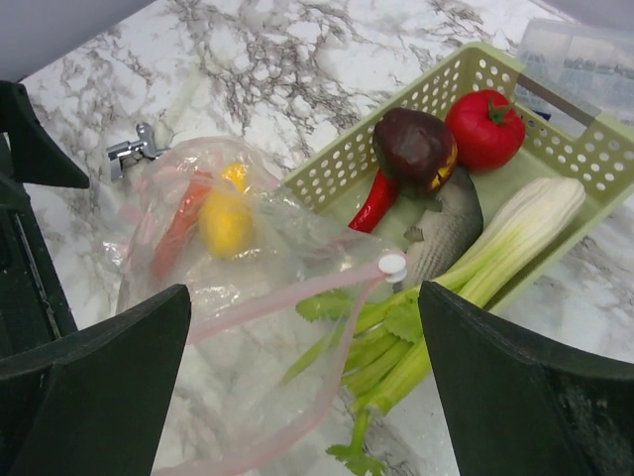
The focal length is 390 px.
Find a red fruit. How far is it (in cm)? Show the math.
Position in the image: (485, 130)
Opposite edges: (474, 91), (499, 167)
Size in the image = √((499 - 474)² + (167 - 91)²) = 80 px
Real size ≈ 7.9 cm
Depth = focal length × real size / size in the image = 390 × 7.9 / 80 = 38.5 cm
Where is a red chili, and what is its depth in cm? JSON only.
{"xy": [376, 201], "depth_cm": 39.9}
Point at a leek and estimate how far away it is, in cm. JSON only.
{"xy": [515, 233], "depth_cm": 32.9}
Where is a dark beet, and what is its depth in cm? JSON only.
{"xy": [415, 148], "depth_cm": 34.3}
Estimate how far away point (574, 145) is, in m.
0.369
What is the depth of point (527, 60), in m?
0.457
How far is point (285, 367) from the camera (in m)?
0.375
